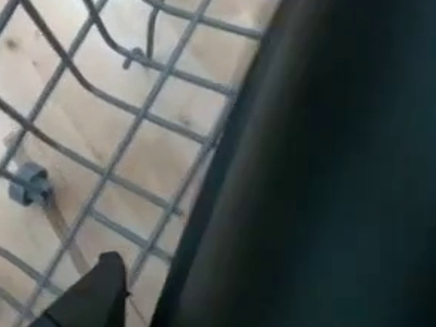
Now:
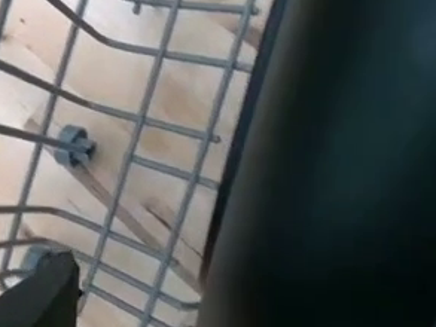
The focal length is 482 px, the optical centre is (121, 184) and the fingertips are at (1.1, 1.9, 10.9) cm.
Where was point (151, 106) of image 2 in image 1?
[120, 162]
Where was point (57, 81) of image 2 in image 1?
[31, 115]
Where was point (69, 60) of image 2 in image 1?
[48, 97]
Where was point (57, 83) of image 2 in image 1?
[30, 118]
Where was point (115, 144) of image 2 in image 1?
[74, 193]
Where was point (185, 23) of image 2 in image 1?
[172, 90]
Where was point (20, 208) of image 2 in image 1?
out of view
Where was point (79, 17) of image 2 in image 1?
[69, 57]
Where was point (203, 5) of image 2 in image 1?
[193, 77]
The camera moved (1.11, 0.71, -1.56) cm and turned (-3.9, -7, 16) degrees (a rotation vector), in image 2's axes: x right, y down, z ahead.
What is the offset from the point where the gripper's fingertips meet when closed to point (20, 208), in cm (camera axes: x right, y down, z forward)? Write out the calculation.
In image 1: out of view, so can't triangulate
Depth ≈ 30.1 cm
Right of the camera = (x − centre x) × depth / focal length = (20 − 121) × 30.1 / 482 = -6.3 cm
Down from the camera = (y − centre y) × depth / focal length = (208 − 184) × 30.1 / 482 = 1.5 cm
Offset = (right, down, depth) − fingertips = (-6.3, 1.5, 30.1) − (1.1, 1.9, 10.9) = (-7.4, -0.4, 19.2) cm
Between the fingers? no
